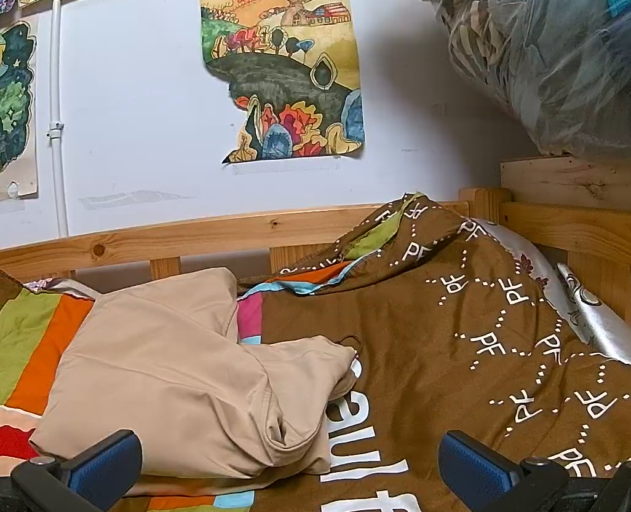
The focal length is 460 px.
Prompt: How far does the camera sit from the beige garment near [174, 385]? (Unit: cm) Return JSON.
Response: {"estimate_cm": 35.7}

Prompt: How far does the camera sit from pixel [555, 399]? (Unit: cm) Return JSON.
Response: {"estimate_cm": 33.5}

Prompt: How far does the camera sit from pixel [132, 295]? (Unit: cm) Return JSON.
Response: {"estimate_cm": 48.8}

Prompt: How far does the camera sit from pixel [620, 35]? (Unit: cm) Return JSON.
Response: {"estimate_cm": 31.5}

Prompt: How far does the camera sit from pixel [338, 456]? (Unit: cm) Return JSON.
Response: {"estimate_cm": 37.0}

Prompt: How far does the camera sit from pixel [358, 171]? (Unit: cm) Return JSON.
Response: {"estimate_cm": 78.2}

